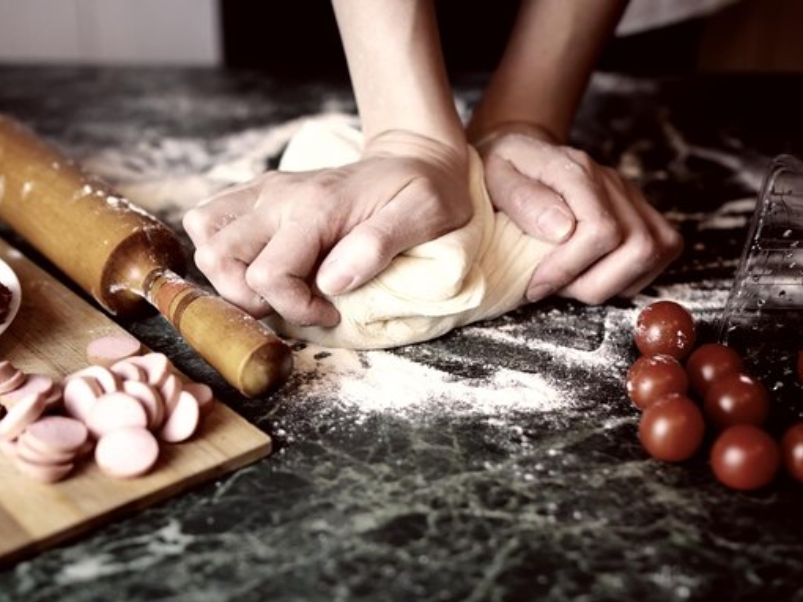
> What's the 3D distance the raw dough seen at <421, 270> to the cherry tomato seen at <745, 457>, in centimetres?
Roughly 18.1 cm.
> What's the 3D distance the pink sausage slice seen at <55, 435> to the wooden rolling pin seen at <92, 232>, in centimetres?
Roughly 15.3 cm.
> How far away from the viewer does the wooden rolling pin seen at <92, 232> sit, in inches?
Roughly 30.8 in.
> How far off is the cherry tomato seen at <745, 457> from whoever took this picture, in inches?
Roughly 25.6 in.
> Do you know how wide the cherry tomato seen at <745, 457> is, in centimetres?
Roughly 2.9 cm.
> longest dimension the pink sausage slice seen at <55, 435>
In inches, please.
Roughly 1.0 in.
